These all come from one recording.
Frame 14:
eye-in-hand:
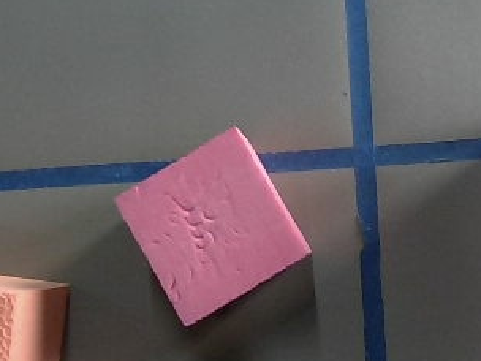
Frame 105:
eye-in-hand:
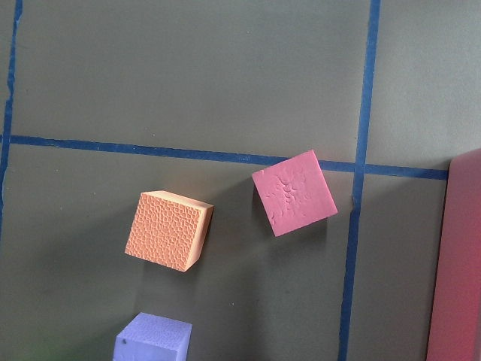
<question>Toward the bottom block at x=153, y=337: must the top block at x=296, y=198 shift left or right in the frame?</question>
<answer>left</answer>
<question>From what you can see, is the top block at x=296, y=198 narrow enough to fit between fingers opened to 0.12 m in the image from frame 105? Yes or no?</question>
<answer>yes</answer>
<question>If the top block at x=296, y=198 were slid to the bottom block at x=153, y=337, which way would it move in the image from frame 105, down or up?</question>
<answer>down</answer>
